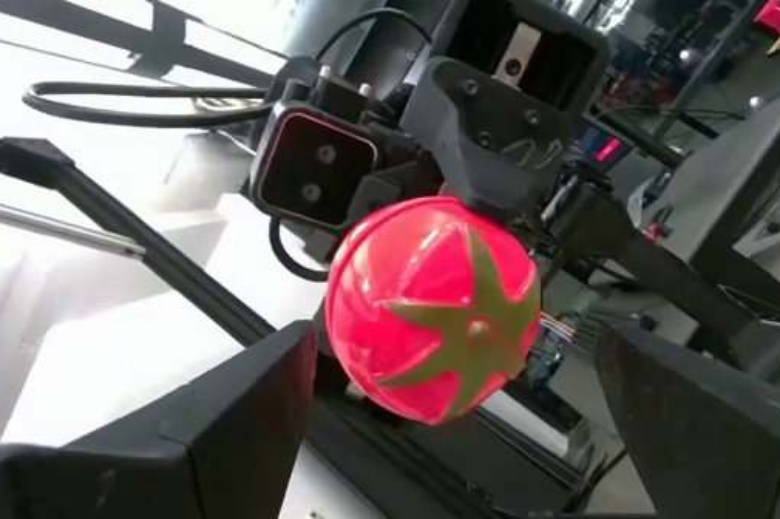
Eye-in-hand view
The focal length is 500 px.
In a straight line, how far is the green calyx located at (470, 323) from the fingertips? Roughly 6 millimeters.
